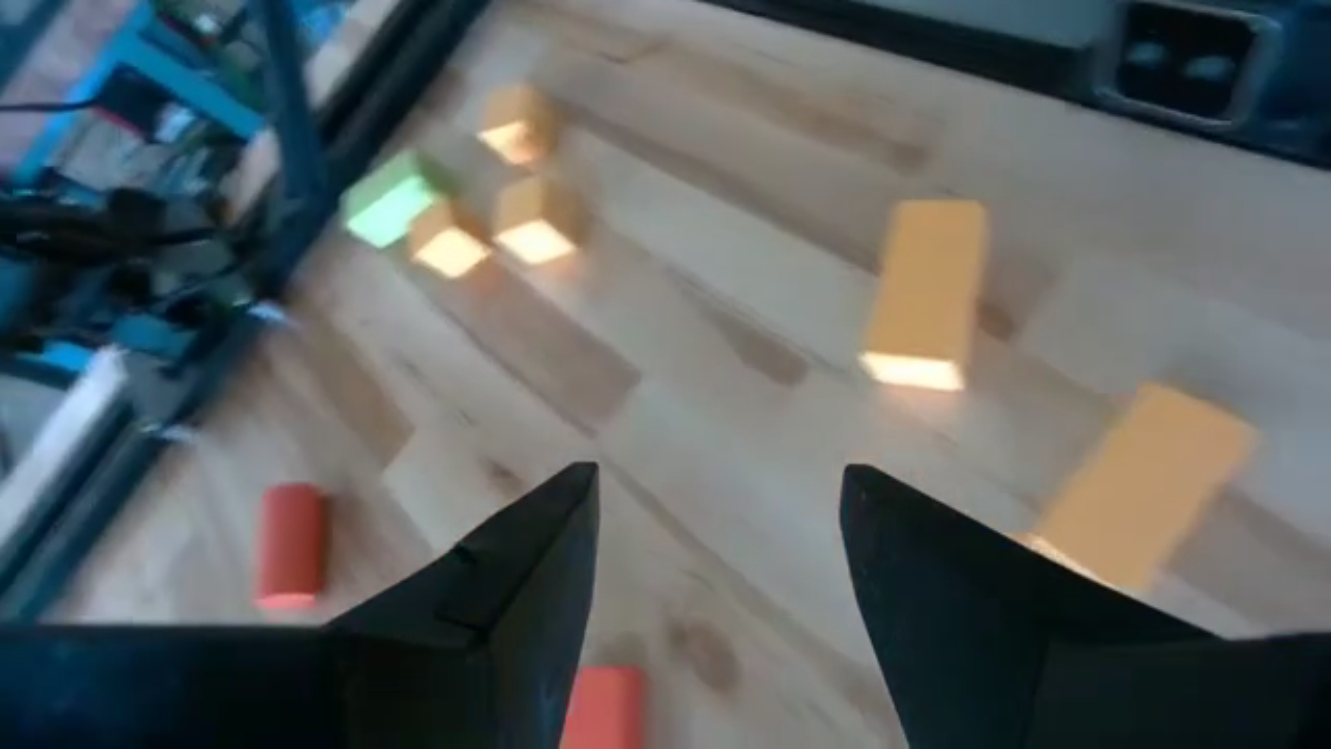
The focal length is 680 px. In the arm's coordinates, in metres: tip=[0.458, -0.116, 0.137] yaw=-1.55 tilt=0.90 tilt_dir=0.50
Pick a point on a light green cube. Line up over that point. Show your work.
Light green cube: pixel (408, 184)
Spot straight below the gripper: (920, 589)
Offset right in the image ≈ -0.259 m
Offset up in the image ≈ 0.250 m
Image right, in the arm's axes = (cos(yaw), sin(yaw)) = (cos(-1.55), sin(-1.55)) = (0.021, -1.000)
Image up, in the arm's axes = (-sin(yaw), cos(yaw)) = (1.000, 0.021)
Move = offset right × image right + offset up × image up = -0.259 × (0.021, -1.000) + 0.250 × (1.000, 0.021) = (0.245, 0.264) m
Goal = tip + move = (0.458, -0.116) + (0.245, 0.264) = (0.703, 0.148) m
Distance to move = √(0.245² + 0.264²) = 0.360 m
Already lined up (within 0.02 m)? 0.360 ≥ 0.02, so no
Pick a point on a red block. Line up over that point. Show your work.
Red block: pixel (294, 521)
Spot straight below the gripper: (920, 589)
Offset right in the image ≈ -0.311 m
Offset up in the image ≈ 0.049 m
Image right, in the arm's axes = (cos(yaw), sin(yaw)) = (cos(-1.55), sin(-1.55)) = (0.021, -1.000)
Image up, in the arm's axes = (-sin(yaw), cos(yaw)) = (1.000, 0.021)
Move = offset right × image right + offset up × image up = -0.311 × (0.021, -1.000) + 0.049 × (1.000, 0.021) = (0.042, 0.312) m
Goal = tip + move = (0.458, -0.116) + (0.042, 0.312) = (0.500, 0.196) m
Distance to move = √(0.042² + 0.312²) = 0.315 m
Already lined up (within 0.02 m)? 0.315 ≥ 0.02, so no
